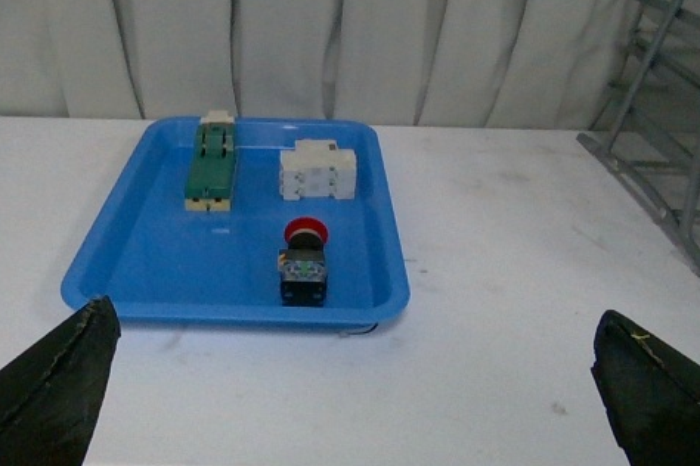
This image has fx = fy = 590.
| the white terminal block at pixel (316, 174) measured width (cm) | 7.5 |
